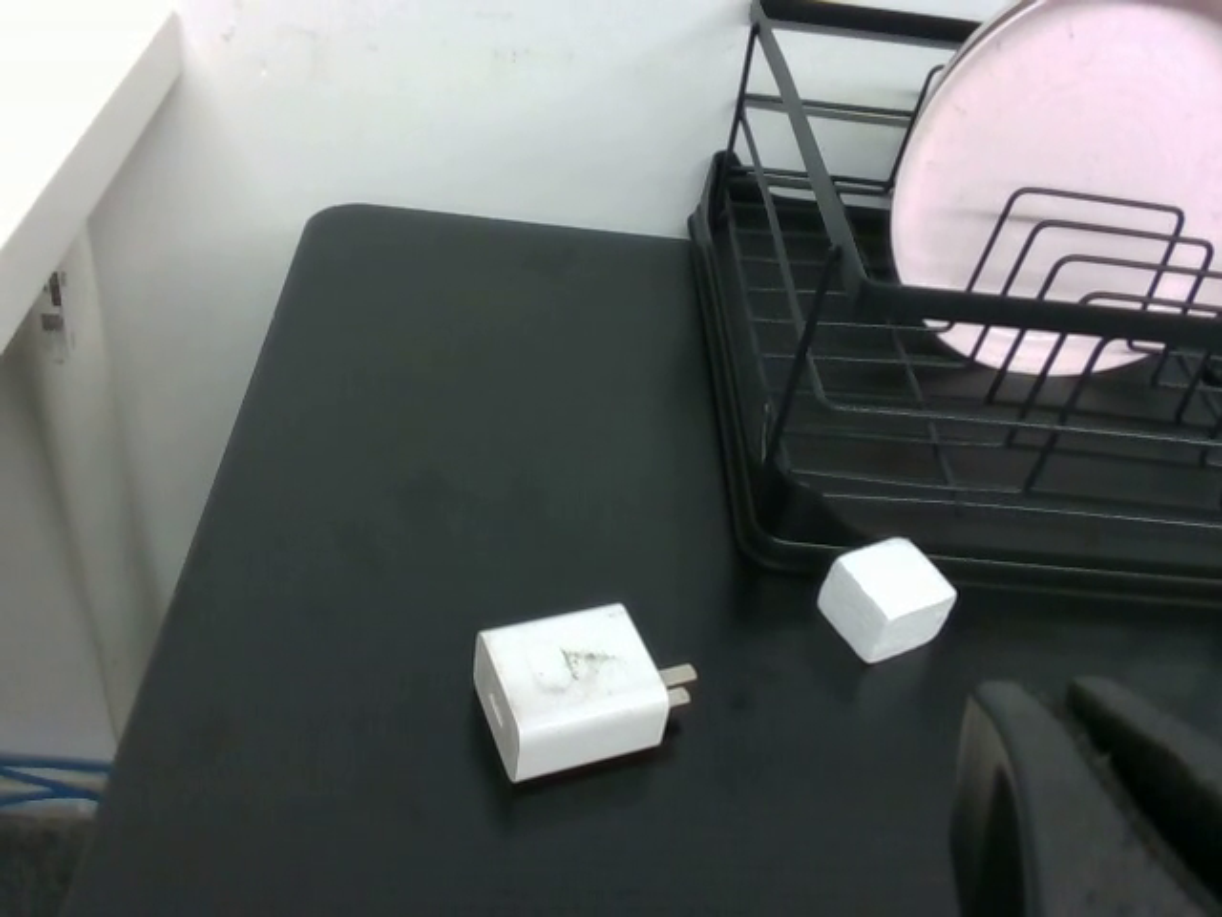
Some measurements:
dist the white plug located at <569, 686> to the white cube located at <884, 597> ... 0.13 m
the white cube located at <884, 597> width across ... 0.04 m
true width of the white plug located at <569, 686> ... 0.06 m
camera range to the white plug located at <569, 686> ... 0.37 m
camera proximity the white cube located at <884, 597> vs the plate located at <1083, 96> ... the white cube
